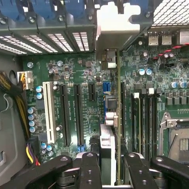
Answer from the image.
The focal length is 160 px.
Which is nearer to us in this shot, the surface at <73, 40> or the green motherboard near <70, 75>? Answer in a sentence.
In this photo, of the surface at <73, 40> and the green motherboard near <70, 75>, the one closer to the camera is the surface at <73, 40>.
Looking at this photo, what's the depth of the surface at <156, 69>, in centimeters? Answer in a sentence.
From the viewpoint of this photo, the surface at <156, 69> is 22.0 centimeters away.
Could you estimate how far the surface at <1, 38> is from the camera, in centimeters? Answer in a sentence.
The camera is separated from the surface at <1, 38> by 13.0 centimeters.
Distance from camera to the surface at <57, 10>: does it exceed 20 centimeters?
Nope
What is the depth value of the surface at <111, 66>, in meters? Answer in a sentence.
Seen from the camera, the surface at <111, 66> lies at a depth of 0.127 meters.
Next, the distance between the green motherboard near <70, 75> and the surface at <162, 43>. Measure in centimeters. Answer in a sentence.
The surface at <162, 43> lies at a distance from the green motherboard near <70, 75> of about 13.1 centimeters.
